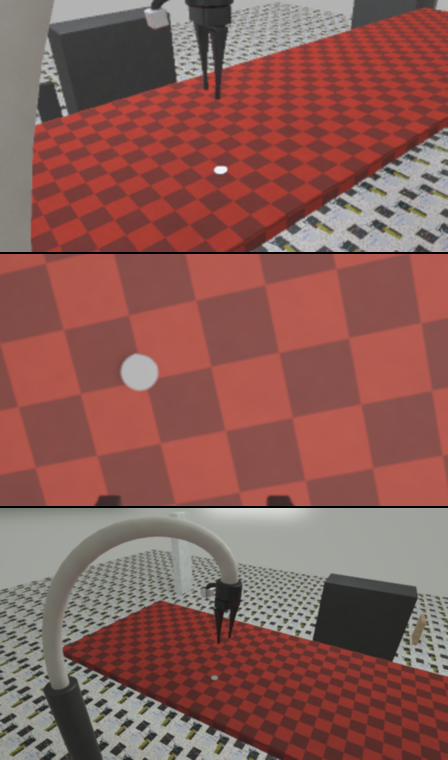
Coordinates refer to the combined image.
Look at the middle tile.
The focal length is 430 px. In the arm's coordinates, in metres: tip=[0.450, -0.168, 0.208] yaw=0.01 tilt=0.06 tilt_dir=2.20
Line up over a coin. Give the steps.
Coin: at (139, 371)
Going straight down, the gripper lands at: (200, 382)
Offset right in the picture ≈ -0.035 m
Offset up in the picture ≈ 0.007 m
Picture right, in the arm's axes = (cos(yaw), sin(yaw)) = (cos(0.01), sin(0.01)) = (1.000, 0.010)
Picture up, in the arm's axes = (-sin(yaw), cos(yaw)) = (-0.010, 1.000)
Move = offset right × picture right + offset up × picture up = -0.035 × (1.000, 0.010) + 0.007 × (-0.010, 1.000) = (-0.035, 0.007) m
New position = tip + move = (0.450, -0.168) + (-0.035, 0.007) = (0.415, -0.161) m
Distance to move = √((-0.035)² + 0.007²) = 0.036 m
Lined up before the move (within 0.02 m)? 0.036 ≥ 0.02, so no
